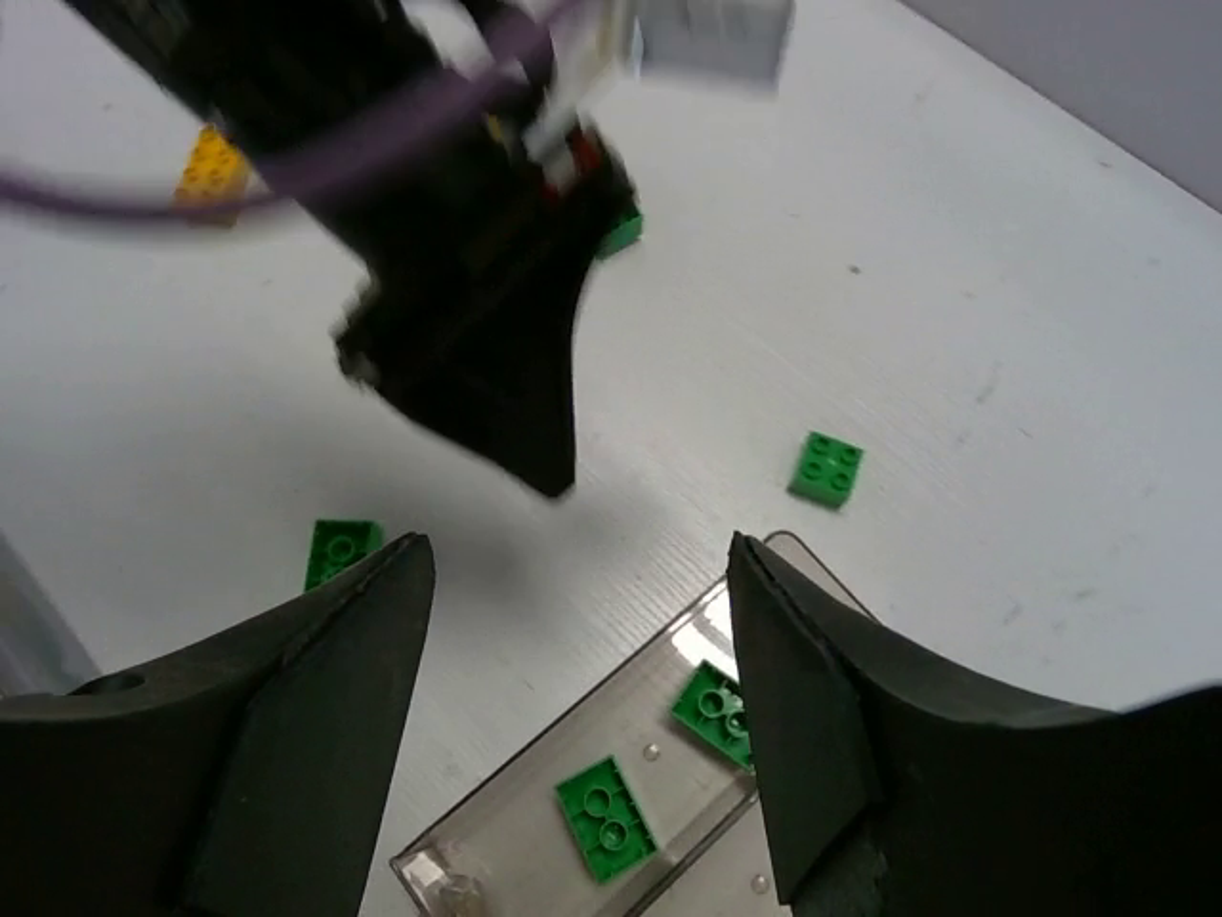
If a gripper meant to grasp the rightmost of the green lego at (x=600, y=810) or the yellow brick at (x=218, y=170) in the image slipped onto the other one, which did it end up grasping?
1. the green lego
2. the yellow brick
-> 2
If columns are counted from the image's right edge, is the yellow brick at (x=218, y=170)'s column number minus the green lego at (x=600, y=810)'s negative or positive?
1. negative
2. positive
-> 2
